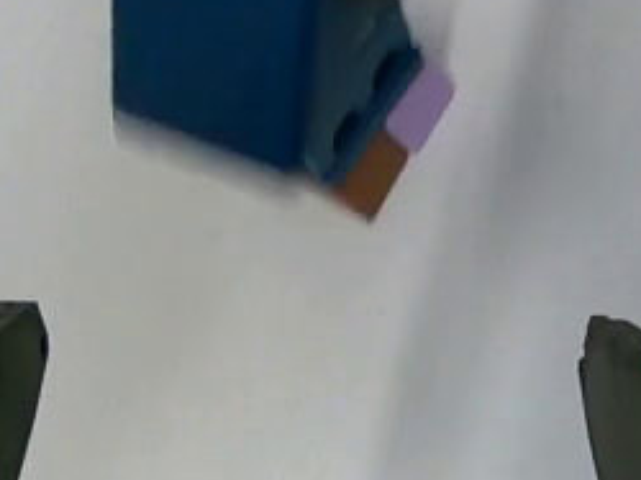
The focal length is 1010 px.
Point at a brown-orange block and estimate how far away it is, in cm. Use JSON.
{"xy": [373, 180], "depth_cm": 37.0}
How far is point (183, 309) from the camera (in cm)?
38.5
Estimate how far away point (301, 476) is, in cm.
35.9
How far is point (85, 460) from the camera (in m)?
0.378
